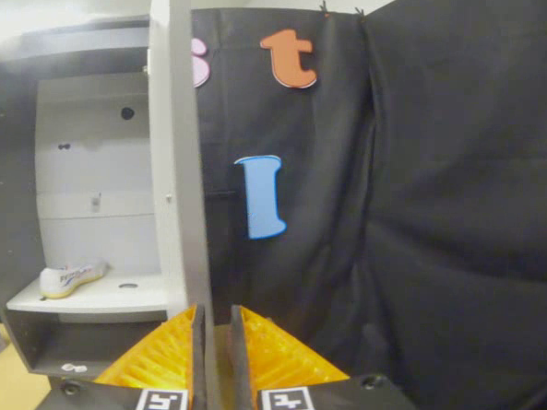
(1) Estimate the camera's range to pixel (235, 25).
Solution: About 89.9 centimetres
(2) How far does pixel (291, 306) sit from pixel (235, 25)?
Solution: About 116.9 centimetres
(3) How far away does pixel (85, 67) sit from the point where this was shot?
Solution: About 55.3 centimetres
(4) Farther one, pixel (339, 123) or pixel (111, 198)?
Solution: Pixel (339, 123)
(5) Estimate the distance from the camera to pixel (61, 243).
Solution: About 64.5 centimetres
